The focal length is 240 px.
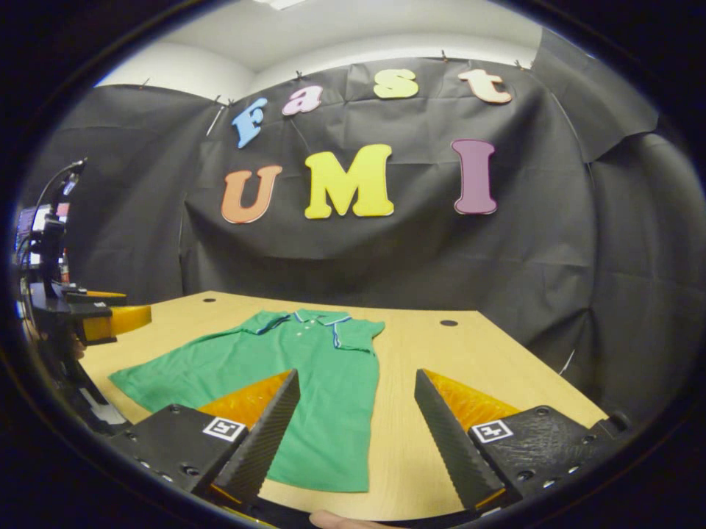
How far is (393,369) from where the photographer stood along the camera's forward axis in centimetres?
38.8

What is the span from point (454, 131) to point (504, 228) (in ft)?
1.448

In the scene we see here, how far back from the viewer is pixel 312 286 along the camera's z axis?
90.6 cm

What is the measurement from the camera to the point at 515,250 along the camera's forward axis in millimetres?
636

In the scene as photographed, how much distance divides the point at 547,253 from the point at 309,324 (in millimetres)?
780

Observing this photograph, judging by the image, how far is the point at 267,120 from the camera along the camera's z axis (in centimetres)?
94.6

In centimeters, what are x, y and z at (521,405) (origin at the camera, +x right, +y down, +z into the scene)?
(25.3, 24.2, 21.9)

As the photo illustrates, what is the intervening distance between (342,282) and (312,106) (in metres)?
0.955

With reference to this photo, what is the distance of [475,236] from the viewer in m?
0.704

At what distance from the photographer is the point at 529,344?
0.572m

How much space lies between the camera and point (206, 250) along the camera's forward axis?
3.343 feet

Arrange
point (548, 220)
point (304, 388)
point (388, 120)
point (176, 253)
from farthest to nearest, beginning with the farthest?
point (176, 253) > point (388, 120) > point (548, 220) > point (304, 388)

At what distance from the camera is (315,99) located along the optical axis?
86.3cm

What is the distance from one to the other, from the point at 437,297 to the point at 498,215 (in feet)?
1.278

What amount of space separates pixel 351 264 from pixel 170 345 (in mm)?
659

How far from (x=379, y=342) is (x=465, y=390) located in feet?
1.418

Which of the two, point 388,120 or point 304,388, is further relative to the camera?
point 388,120

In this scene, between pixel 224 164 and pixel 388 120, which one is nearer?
pixel 388 120

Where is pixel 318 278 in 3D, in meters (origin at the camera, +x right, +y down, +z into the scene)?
(-0.135, 0.059, 0.896)

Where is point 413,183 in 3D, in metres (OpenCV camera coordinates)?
(0.206, -0.319, 0.746)

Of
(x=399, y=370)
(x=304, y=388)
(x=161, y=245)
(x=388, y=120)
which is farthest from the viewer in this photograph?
(x=161, y=245)

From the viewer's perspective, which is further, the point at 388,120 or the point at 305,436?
the point at 388,120

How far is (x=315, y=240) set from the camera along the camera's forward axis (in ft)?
2.902
